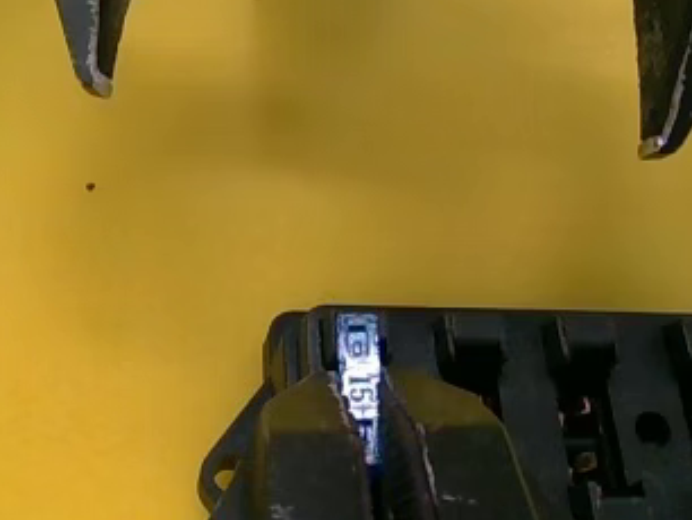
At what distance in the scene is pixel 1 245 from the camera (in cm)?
13.9

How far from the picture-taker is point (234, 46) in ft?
0.558

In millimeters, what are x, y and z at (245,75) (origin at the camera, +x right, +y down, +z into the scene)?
(-19, -34, 167)

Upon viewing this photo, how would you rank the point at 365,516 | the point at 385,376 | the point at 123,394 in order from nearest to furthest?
the point at 365,516, the point at 385,376, the point at 123,394

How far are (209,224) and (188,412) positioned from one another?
0.034 metres

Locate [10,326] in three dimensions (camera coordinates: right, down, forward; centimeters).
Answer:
(-5.1, 1.0, 13.2)

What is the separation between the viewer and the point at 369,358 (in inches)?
4.17

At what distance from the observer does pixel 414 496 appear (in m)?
0.070

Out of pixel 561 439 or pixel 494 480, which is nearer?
pixel 494 480

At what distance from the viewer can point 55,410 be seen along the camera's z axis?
5.00 inches

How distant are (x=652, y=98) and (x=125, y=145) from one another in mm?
84

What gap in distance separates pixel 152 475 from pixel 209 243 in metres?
0.040

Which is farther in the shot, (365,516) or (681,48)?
(681,48)

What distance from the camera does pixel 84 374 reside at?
5.14 inches

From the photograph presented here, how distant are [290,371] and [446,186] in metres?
0.056

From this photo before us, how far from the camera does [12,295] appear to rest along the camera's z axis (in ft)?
0.442

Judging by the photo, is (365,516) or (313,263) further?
(313,263)

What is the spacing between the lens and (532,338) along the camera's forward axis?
0.122 m

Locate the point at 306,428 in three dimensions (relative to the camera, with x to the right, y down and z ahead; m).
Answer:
(-0.004, 0.015, 0.077)

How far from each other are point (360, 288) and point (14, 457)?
60mm

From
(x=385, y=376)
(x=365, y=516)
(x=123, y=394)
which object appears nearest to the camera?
(x=365, y=516)

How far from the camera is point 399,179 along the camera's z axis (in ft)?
0.529
